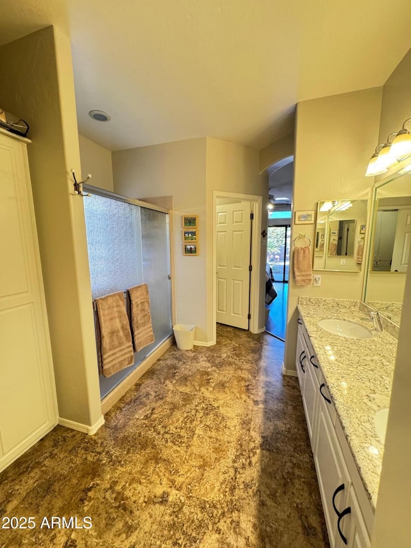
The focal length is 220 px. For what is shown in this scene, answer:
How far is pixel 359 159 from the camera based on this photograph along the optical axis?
187cm

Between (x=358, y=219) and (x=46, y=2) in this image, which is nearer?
(x=46, y=2)

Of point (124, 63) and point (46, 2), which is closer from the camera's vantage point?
point (46, 2)

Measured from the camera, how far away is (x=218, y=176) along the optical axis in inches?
110

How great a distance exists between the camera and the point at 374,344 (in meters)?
1.41

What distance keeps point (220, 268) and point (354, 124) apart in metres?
2.43

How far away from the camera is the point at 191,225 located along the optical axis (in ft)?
9.30

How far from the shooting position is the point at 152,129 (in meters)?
2.44

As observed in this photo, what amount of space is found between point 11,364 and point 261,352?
2.52 meters

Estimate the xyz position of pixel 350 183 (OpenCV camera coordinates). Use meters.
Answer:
(1.28, -0.80, 1.92)

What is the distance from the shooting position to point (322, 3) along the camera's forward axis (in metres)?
1.16

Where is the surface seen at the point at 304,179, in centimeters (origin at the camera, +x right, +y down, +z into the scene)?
(92, -88, 204)

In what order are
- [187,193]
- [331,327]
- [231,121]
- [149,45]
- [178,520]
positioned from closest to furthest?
[178,520]
[149,45]
[331,327]
[231,121]
[187,193]

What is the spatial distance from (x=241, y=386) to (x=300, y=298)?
3.50 feet

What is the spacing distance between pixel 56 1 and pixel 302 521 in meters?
3.03

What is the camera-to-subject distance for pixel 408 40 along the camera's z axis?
1361mm

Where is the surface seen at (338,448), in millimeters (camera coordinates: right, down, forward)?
(559, 736, 921)

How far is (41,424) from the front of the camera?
161 cm

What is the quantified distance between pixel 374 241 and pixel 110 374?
2490mm

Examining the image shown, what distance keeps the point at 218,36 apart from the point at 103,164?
7.07ft

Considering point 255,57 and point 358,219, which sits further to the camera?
point 358,219

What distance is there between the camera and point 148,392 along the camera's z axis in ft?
7.04

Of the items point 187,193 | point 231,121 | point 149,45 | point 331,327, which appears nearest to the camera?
point 149,45
